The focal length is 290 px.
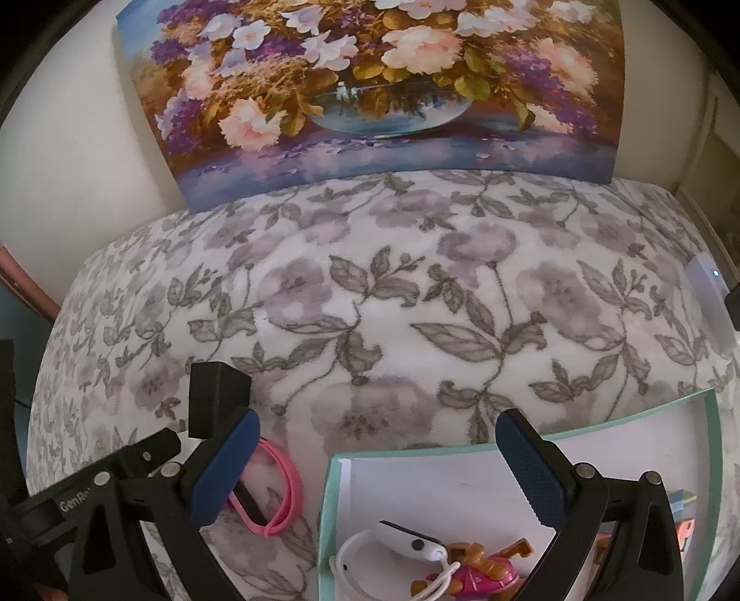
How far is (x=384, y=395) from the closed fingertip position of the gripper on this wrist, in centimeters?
4.8

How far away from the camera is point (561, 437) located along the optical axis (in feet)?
0.401

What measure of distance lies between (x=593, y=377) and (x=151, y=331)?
414mm

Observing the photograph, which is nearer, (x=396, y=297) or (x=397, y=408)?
(x=397, y=408)

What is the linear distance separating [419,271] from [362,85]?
0.682ft

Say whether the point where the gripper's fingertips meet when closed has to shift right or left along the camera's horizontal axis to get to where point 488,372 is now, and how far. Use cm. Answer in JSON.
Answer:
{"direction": "right", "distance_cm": 7.2}

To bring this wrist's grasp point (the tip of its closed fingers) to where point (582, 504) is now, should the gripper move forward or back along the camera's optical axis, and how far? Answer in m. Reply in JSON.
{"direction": "back", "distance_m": 0.082}

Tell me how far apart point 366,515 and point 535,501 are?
107 millimetres

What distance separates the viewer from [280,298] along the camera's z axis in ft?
0.750

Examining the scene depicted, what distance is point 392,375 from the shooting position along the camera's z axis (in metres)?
0.182

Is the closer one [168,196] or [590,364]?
[590,364]

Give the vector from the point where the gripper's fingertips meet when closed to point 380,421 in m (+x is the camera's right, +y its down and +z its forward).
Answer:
(0.002, 0.023, 0.040)

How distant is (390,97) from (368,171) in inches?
3.70

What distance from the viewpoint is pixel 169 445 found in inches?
5.23

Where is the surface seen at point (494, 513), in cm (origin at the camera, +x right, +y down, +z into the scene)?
(6.9, 10.8, 12.7)

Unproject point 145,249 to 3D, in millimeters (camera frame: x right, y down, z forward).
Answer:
(-372, -124, 338)

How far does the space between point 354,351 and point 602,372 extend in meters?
0.182

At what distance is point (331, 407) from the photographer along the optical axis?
0.584ft

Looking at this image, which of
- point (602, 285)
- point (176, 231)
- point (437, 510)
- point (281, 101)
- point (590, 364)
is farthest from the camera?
point (176, 231)

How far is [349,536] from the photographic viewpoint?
5.28 inches

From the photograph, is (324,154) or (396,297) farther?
(324,154)

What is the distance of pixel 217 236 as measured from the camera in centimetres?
29.6

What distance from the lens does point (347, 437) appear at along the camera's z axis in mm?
168

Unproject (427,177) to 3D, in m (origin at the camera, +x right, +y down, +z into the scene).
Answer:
(0.057, -0.163, 0.279)

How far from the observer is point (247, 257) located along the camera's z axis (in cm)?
26.3

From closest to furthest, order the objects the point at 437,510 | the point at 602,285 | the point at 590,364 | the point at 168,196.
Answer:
1. the point at 437,510
2. the point at 590,364
3. the point at 602,285
4. the point at 168,196

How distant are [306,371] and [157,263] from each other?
306mm
